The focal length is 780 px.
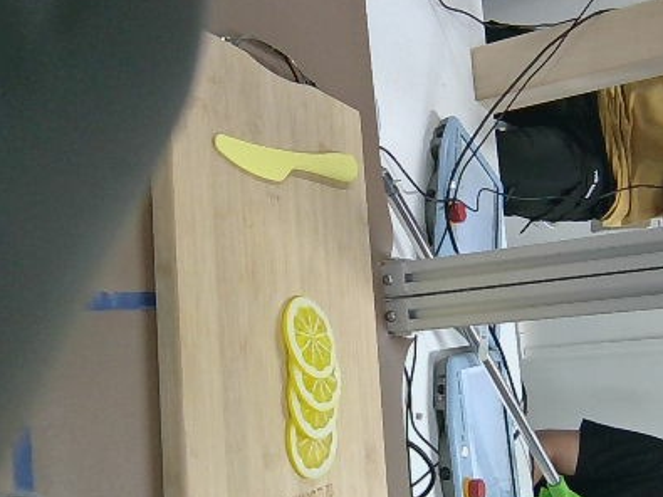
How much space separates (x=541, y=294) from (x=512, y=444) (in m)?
0.60

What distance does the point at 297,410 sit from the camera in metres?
0.51

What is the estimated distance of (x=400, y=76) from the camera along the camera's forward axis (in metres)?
1.05

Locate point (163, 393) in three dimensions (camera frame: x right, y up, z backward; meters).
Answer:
(-0.094, -0.082, -0.438)

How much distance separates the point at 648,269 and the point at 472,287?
0.462ft

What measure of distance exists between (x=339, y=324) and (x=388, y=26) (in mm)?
578

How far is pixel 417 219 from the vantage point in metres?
1.02

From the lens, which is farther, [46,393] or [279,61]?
[279,61]

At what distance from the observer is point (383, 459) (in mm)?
620

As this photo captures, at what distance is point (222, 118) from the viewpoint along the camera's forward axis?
0.50m

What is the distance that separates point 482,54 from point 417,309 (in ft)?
2.54

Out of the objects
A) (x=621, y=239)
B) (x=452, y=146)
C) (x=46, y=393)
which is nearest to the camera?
(x=46, y=393)

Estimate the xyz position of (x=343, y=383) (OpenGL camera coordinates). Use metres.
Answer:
(0.009, -0.102, -0.580)

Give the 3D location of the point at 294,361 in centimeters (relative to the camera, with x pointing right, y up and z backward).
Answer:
(-2.5, -7.6, -51.7)

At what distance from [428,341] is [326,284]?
46.7cm

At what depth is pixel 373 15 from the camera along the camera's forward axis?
1004 mm

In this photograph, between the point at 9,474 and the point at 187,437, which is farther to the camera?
the point at 187,437

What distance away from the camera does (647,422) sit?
7.681ft

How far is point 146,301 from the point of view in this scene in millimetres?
444

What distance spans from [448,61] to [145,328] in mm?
900

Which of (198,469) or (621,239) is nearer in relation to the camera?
(198,469)

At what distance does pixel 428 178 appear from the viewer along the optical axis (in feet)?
3.55

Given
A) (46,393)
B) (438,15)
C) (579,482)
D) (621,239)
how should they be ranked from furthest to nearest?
(579,482)
(438,15)
(621,239)
(46,393)
